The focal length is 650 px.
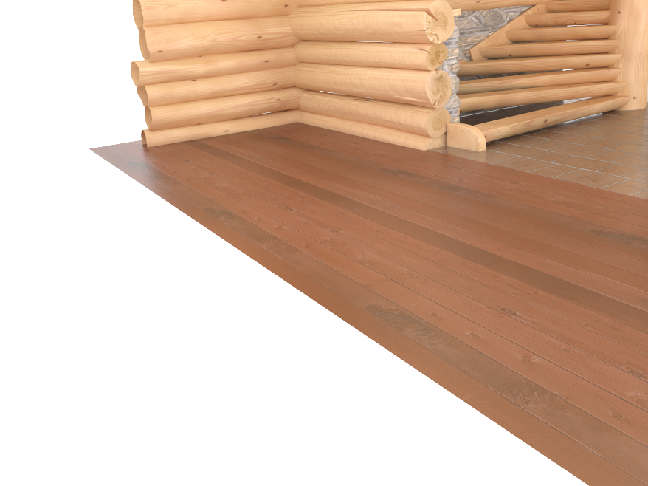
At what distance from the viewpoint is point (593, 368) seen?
9.90 feet

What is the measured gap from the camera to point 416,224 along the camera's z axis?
5115 mm

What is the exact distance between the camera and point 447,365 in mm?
3142

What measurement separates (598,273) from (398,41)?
4538 millimetres

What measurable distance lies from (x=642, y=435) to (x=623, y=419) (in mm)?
113

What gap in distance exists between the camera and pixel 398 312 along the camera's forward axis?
3.71 m

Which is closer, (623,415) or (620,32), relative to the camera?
(623,415)

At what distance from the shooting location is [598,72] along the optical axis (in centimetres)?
869

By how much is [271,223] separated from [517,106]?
5.83 m

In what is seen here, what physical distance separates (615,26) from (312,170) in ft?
15.7

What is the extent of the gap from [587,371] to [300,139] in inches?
246

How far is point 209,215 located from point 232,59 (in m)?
4.20

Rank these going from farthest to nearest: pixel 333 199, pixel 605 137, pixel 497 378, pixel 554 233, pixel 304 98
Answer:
pixel 304 98, pixel 605 137, pixel 333 199, pixel 554 233, pixel 497 378

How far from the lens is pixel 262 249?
4.87 metres

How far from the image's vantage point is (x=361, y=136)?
8568 millimetres

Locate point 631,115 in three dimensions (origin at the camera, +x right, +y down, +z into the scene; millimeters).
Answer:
(4034, -1671, 8516)

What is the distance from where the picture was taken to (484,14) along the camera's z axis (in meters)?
9.09

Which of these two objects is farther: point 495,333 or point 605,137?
point 605,137

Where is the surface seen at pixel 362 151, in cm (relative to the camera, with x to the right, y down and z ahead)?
(45, -109, 777)

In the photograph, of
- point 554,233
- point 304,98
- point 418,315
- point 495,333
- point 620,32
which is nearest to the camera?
point 495,333

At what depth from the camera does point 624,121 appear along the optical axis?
819cm

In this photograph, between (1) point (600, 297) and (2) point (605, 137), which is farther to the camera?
(2) point (605, 137)

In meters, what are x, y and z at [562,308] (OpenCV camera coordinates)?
(1.32, 0.36, 3.60)
